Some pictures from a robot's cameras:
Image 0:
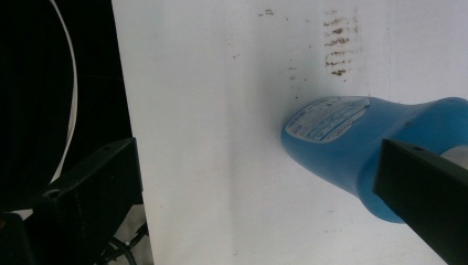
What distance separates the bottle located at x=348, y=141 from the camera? around 16.6 cm
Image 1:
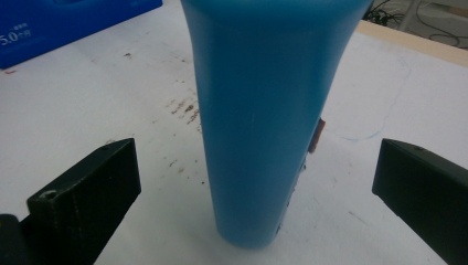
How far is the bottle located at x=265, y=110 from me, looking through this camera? around 6.6 cm
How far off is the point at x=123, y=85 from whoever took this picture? around 26.8 cm
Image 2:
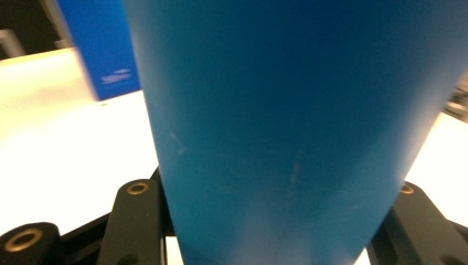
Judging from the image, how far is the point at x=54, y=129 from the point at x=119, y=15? around 16.5 cm
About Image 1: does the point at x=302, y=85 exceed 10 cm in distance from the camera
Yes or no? no
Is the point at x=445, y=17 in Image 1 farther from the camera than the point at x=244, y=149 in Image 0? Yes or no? yes
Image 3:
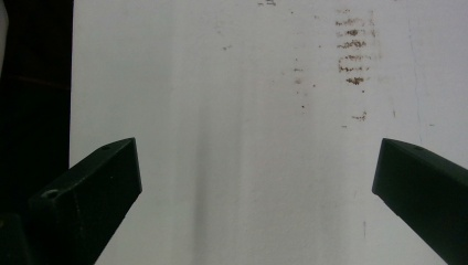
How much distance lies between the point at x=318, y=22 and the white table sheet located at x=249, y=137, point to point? around 12.2 cm
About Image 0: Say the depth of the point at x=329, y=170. around 18.1 cm
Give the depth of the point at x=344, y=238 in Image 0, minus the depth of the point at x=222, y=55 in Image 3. 10.3 cm
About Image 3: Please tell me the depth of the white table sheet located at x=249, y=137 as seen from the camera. around 19.9 cm
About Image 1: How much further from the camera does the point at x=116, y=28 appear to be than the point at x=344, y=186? around 16.3 cm
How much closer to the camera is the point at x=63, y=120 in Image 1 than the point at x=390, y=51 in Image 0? 3.8 cm
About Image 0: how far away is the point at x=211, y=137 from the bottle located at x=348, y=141 around 14.9 cm
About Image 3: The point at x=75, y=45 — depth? around 18.7 cm
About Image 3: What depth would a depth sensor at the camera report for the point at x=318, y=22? around 21.4 cm
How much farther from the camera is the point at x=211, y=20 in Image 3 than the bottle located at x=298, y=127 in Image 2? 15.8 cm
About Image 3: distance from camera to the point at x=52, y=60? around 26.4 cm
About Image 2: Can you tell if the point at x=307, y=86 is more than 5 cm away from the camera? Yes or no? no
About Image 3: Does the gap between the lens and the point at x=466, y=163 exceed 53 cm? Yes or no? no
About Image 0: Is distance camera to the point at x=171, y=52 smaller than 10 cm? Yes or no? no
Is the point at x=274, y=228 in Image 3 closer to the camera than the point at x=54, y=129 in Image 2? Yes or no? yes
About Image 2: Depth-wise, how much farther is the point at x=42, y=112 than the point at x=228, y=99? around 28.3 cm
